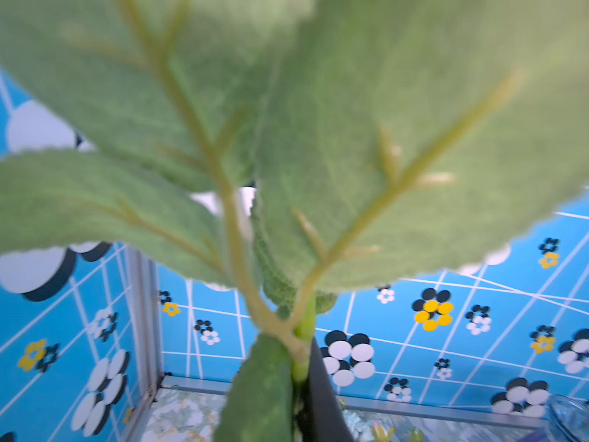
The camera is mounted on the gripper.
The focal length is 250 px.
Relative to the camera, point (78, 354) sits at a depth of 0.39m.
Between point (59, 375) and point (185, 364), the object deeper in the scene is point (185, 364).
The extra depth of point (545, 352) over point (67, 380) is 0.26m.
